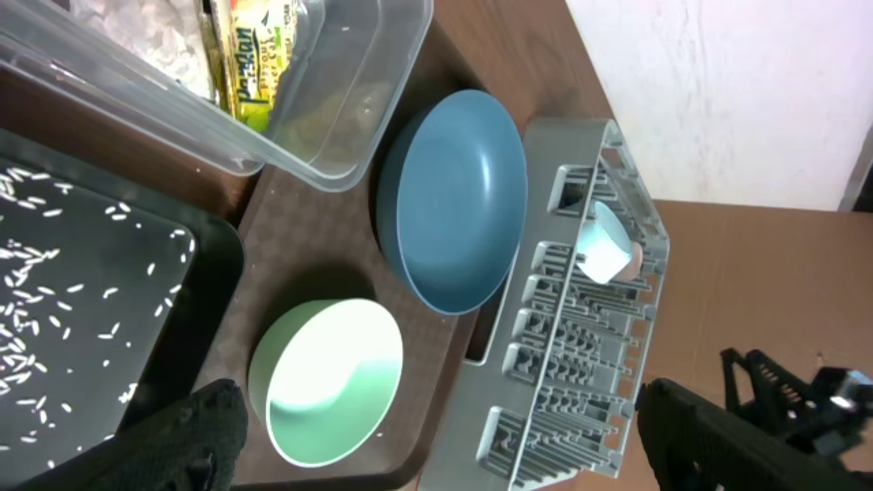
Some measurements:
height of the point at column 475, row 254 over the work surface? Its height is 2 centimetres.
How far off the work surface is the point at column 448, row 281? Its height is 2 centimetres.
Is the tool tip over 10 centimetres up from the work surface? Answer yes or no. Yes.
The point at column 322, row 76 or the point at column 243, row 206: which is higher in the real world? The point at column 322, row 76 is higher.
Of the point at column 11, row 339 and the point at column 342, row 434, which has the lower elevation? It's the point at column 11, row 339.
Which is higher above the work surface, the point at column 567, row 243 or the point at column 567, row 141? It's the point at column 567, row 243.
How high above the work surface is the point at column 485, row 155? Its height is 2 centimetres.
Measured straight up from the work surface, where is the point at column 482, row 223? It's 2 centimetres up.
